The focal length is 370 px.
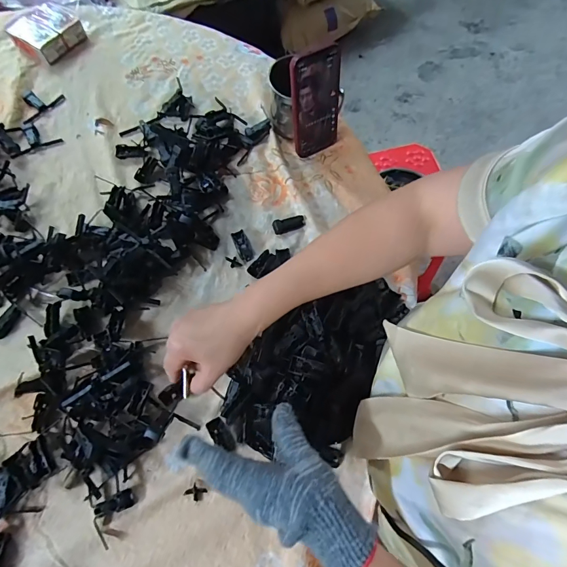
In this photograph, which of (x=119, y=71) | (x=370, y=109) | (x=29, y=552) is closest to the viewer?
(x=29, y=552)

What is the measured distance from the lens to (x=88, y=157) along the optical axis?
0.628m

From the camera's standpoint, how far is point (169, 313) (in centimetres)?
53.0

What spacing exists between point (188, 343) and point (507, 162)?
303mm

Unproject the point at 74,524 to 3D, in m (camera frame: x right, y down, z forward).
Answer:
(-0.246, 0.284, 0.438)

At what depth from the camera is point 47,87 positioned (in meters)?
0.683

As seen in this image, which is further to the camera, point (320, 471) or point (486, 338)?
point (320, 471)

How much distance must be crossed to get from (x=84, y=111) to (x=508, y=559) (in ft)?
2.629

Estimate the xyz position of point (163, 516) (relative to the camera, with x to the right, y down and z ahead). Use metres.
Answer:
(-0.144, 0.278, 0.446)

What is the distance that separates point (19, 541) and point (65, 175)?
1.692ft

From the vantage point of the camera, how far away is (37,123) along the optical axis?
65.5cm

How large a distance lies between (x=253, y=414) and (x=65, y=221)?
42.0cm

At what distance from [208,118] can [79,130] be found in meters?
0.230

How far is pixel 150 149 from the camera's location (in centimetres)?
63.2

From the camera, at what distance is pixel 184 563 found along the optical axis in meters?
0.430

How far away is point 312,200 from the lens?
59.4 cm

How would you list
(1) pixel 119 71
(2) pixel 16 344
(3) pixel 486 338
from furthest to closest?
(1) pixel 119 71
(2) pixel 16 344
(3) pixel 486 338

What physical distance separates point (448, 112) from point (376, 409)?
1792 millimetres

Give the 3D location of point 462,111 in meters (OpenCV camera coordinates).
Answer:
(0.844, -0.810, 1.758)

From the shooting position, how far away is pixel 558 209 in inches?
8.40

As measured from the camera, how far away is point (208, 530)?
439 mm

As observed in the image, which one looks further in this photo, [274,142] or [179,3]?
[179,3]

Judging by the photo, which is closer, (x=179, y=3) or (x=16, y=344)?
(x=16, y=344)
